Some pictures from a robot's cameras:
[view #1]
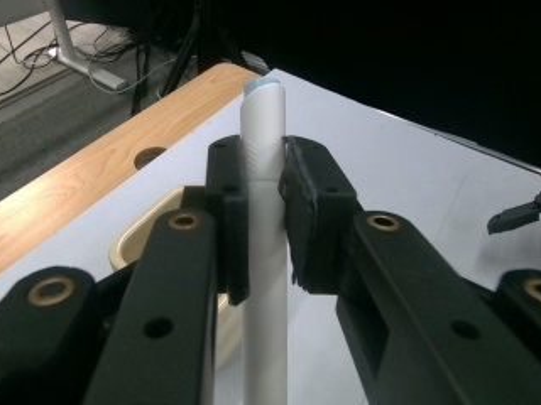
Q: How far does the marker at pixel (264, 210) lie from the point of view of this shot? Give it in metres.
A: About 0.10 m from the camera.
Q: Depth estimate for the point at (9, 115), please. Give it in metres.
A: Depth: 1.39 m.
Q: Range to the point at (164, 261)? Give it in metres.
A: Estimated at 0.07 m.
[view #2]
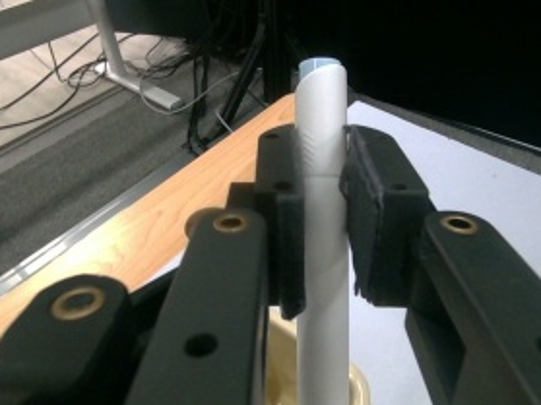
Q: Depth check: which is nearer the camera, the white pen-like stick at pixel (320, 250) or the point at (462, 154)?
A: It's the white pen-like stick at pixel (320, 250).
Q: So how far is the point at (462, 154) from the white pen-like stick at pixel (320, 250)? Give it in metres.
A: Somewhere around 0.41 m.
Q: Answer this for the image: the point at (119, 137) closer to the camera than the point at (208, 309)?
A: no
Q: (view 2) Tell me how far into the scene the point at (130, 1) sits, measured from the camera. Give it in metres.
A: 1.78 m from the camera.
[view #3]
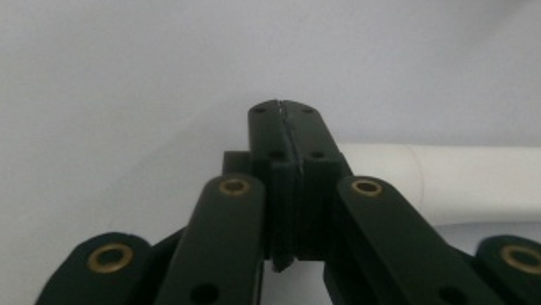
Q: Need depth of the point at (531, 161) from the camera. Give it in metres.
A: Maybe 0.10 m.
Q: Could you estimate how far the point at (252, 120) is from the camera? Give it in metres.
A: About 0.10 m from the camera.
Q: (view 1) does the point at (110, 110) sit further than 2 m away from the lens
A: no
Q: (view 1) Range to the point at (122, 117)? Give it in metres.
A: Somewhere near 1.46 m.
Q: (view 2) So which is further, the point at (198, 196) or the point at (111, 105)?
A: Looks like the point at (111, 105).
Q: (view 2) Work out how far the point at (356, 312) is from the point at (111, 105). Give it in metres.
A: About 1.60 m apart.
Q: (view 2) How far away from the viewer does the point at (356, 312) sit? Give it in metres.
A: Looks like 0.33 m.
